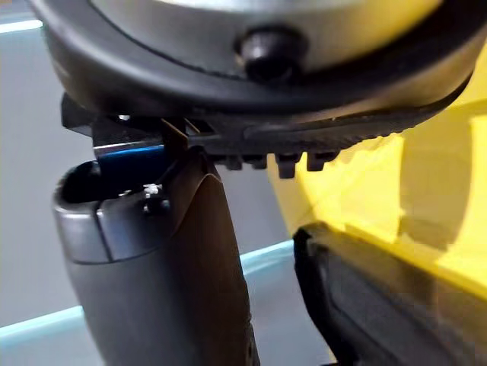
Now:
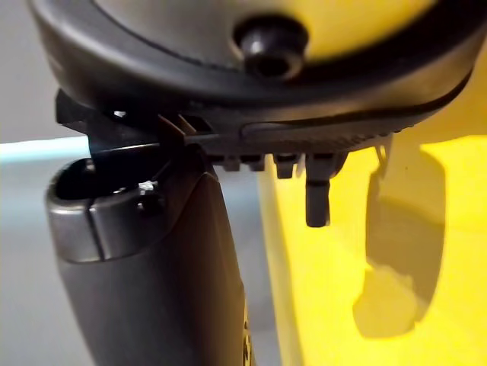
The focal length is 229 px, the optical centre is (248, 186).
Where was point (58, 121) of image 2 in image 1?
on the gripper
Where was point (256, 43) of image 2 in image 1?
moved
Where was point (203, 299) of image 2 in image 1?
on the gripper
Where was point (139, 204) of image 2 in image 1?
on the gripper
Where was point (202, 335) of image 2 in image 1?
on the gripper
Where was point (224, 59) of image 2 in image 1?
moved
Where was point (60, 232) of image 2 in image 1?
on the gripper
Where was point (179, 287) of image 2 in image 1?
on the gripper
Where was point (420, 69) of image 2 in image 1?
on the gripper
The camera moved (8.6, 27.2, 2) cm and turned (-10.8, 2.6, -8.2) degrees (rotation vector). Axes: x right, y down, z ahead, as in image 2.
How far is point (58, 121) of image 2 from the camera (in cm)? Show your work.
Same point in image 1: it moves with the camera, so can't triangulate
Depth by eye ≈ 7.6 cm
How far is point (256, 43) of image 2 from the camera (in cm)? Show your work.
Same point in image 1: it moved, so can't triangulate
Depth by eye ≈ 5.2 cm
